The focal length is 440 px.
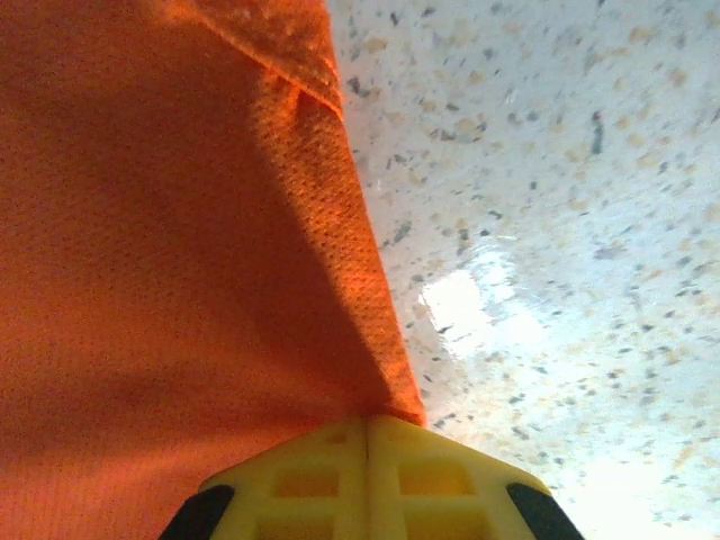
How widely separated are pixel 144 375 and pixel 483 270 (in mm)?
71

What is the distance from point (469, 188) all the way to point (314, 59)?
3.6 centimetres

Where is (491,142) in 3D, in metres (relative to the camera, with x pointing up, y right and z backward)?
(0.025, 0.024, -0.082)

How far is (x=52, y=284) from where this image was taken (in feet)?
0.258

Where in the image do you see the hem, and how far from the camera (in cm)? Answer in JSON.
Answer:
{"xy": [371, 293], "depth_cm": 8.6}

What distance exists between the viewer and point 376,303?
0.283 feet

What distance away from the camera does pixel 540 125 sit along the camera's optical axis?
0.269ft

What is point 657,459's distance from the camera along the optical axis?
115 millimetres

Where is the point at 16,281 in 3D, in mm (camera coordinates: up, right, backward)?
(-1, -62, -78)

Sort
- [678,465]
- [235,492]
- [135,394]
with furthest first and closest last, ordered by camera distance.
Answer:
[678,465] > [135,394] > [235,492]

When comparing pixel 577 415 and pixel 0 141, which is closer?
pixel 0 141

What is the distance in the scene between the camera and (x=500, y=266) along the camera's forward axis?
3.56 inches

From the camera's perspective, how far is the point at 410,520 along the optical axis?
0.058 meters

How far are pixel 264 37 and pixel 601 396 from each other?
4.16 inches

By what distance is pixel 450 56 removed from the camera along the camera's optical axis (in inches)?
3.01

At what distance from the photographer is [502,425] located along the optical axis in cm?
10.4

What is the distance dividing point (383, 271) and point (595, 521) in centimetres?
9.7

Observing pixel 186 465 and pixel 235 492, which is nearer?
pixel 235 492
